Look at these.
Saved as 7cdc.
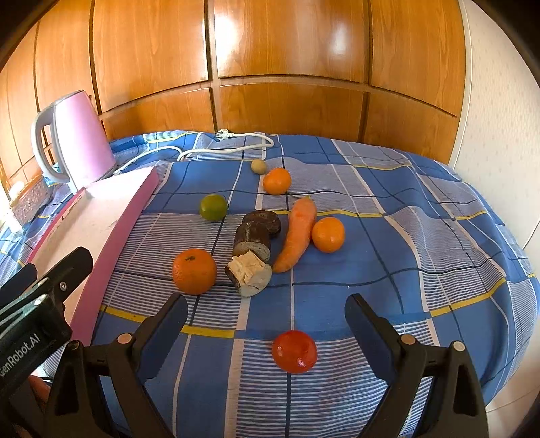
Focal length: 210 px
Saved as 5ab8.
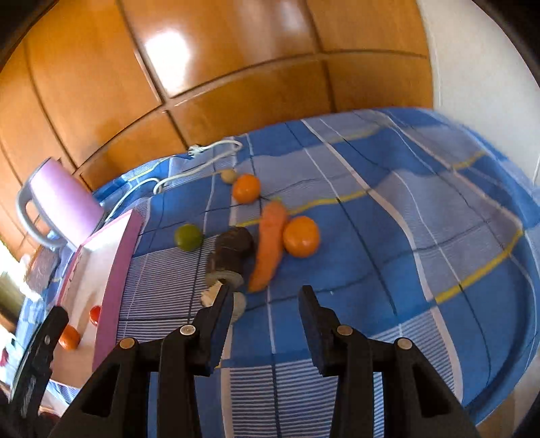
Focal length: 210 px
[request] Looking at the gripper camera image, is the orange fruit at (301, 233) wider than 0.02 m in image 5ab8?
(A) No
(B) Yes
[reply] B
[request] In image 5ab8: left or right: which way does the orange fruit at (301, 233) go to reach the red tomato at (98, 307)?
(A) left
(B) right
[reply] A
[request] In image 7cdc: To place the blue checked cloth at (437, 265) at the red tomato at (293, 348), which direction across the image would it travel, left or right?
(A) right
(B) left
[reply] B
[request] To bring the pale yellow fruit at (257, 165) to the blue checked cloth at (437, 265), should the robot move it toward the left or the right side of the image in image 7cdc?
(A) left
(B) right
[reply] B
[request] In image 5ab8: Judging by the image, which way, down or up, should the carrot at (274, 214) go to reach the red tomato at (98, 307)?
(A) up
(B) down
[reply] B
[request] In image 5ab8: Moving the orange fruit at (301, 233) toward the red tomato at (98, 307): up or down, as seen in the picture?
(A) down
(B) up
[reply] A
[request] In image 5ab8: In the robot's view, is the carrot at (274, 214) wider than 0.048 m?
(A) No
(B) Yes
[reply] A
